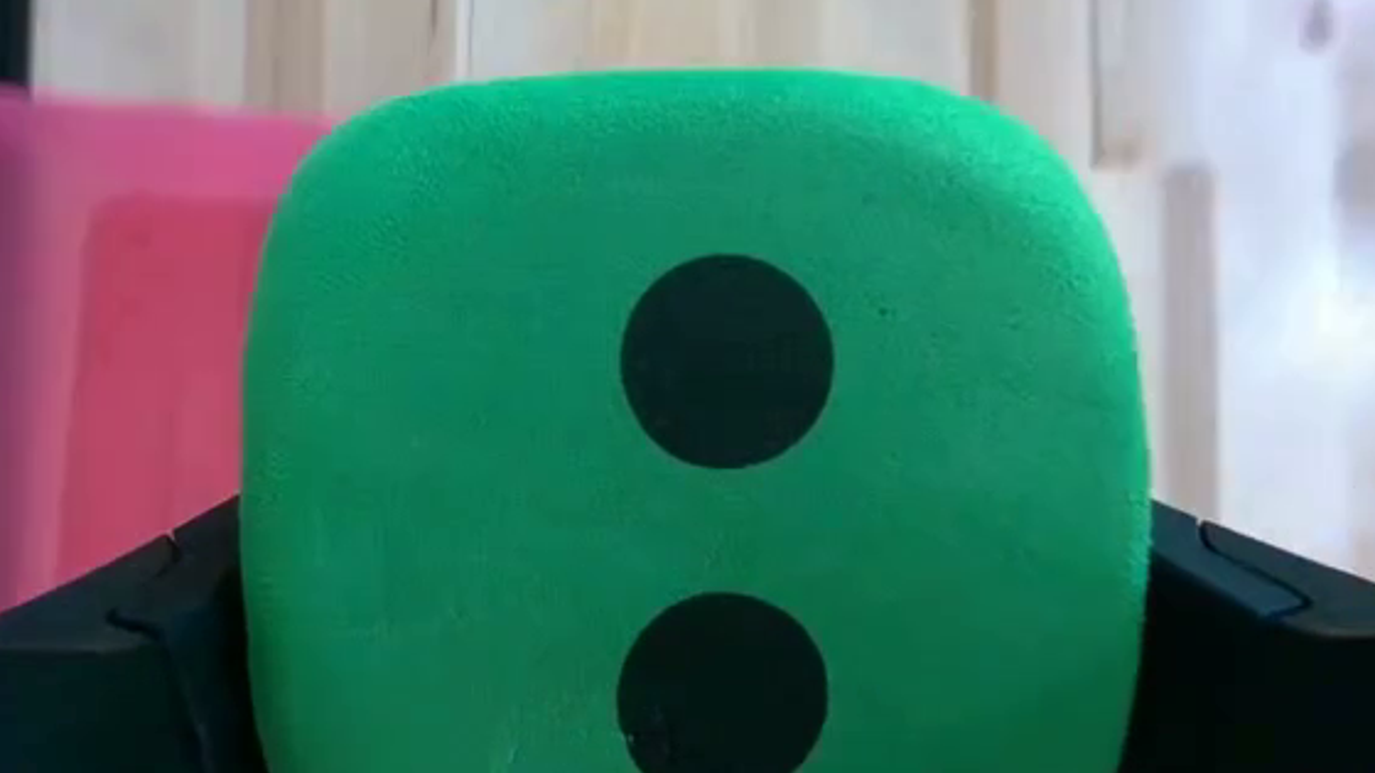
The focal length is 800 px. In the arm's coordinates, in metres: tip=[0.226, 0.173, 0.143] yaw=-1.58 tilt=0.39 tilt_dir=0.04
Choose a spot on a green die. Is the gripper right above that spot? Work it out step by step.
Green die: pixel (681, 418)
Where the gripper would land: (680, 473)
Gap right in the image ≈ -0.004 m
Gap up in the image ≈ 0.011 m
Image right, in the arm's axes = (cos(yaw), sin(yaw)) = (cos(-1.58), sin(-1.58)) = (-0.009, -1.000)
Image up, in the arm's axes = (-sin(yaw), cos(yaw)) = (1.000, -0.009)
Move = gap right × image right + gap up × image up = -0.004 × (-0.009, -1.000) + 0.011 × (1.000, -0.009) = (0.011, 0.004) m
Goal = tip + move = (0.226, 0.173) + (0.011, 0.004) = (0.237, 0.177) m
Length of the move = √(0.011² + 0.004²) = 0.012 m
Lined up (within 0.02 m)? 0.012 < 0.02, so yes
